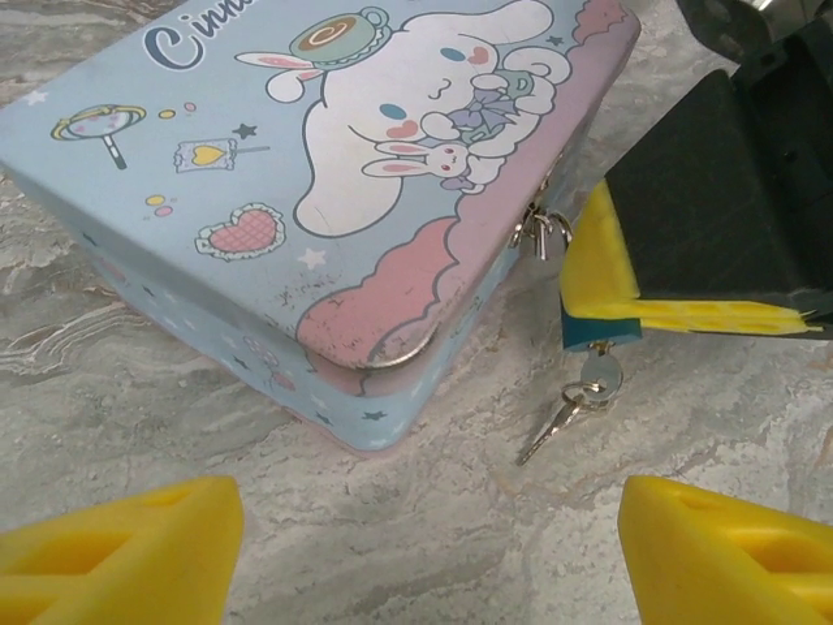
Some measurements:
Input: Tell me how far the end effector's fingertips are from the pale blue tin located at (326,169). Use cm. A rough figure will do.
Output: 8
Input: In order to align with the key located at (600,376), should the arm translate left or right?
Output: right
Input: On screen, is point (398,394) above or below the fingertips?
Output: Above
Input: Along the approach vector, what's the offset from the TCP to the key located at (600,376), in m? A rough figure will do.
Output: 0.08
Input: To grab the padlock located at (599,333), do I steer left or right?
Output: right
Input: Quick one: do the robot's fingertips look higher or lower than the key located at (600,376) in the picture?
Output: Lower
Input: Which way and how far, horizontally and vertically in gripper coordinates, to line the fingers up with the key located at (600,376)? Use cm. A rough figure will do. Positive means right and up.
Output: (6, -3)
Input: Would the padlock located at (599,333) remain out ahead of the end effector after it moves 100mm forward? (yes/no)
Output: No
